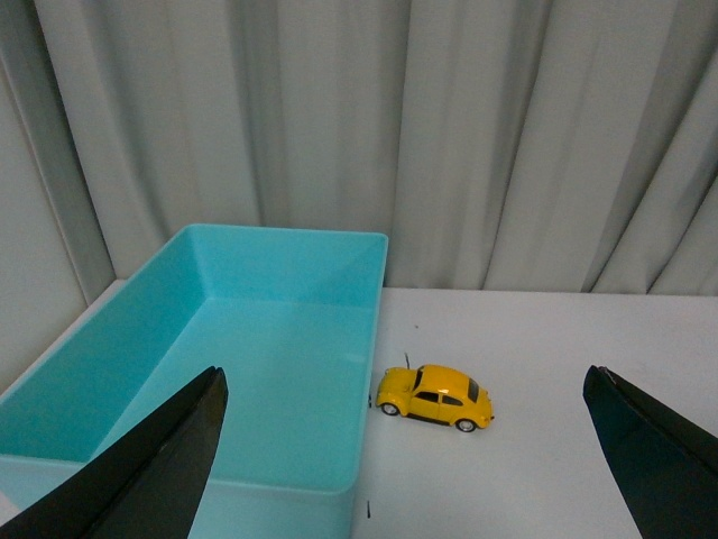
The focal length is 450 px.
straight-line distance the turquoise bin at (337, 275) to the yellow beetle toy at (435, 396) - 20.2cm.
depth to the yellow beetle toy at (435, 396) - 39.5cm.
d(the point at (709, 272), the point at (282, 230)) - 55.3cm.
